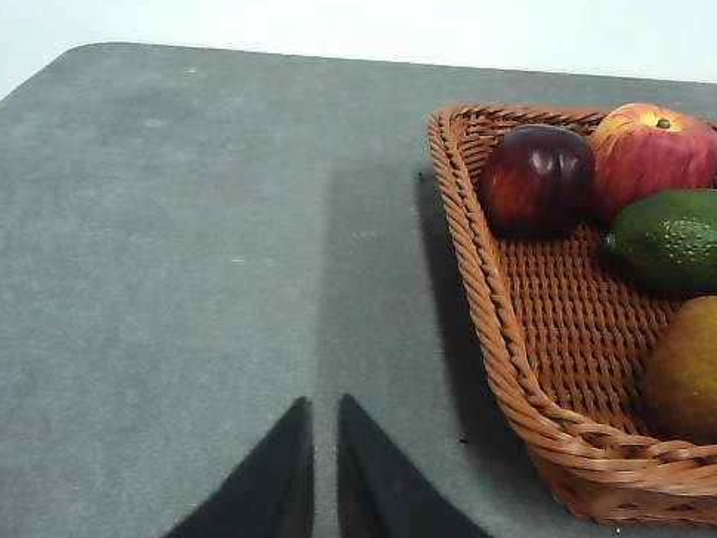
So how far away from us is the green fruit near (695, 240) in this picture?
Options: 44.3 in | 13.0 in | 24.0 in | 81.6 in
13.0 in
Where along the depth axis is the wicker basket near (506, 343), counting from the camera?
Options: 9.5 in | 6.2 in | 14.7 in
9.5 in
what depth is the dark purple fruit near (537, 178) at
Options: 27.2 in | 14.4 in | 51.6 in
14.4 in
